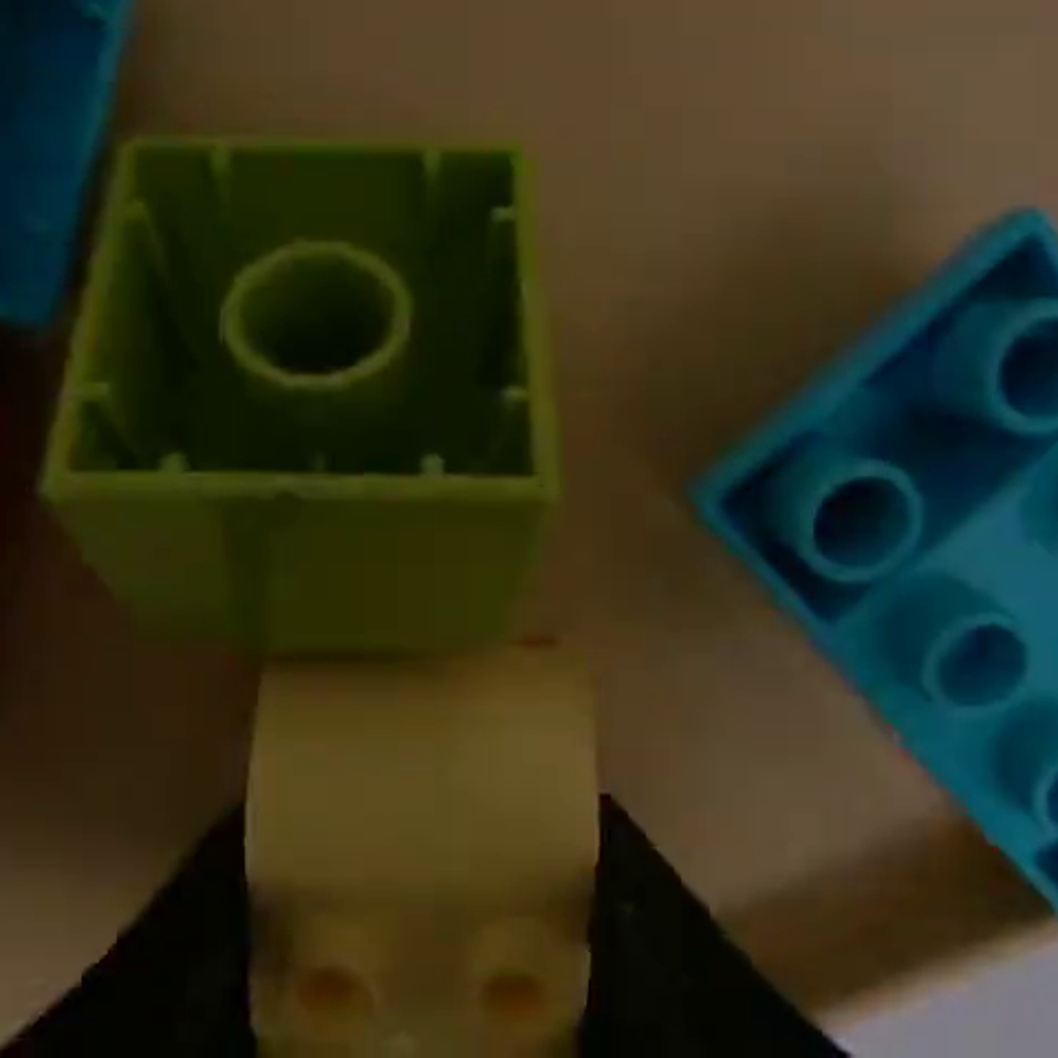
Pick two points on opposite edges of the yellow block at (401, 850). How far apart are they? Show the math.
Physical span: about 3.0 cm
Endpoints: (245, 850), (598, 850)
Span in the image = 598 - 245 = 353 px
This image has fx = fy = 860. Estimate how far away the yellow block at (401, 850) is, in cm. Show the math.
Distance from the camera = focal length * physical span / span in the image = 860 * 3.0 / 353 = 7.3 cm
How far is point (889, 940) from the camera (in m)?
0.10
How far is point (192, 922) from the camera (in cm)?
6.7
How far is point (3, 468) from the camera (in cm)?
8.2
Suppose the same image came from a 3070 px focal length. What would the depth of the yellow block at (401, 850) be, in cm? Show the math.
Distance from the camera = focal length * physical span / span in the image = 3070 * 3.0 / 353 = 26.1 cm
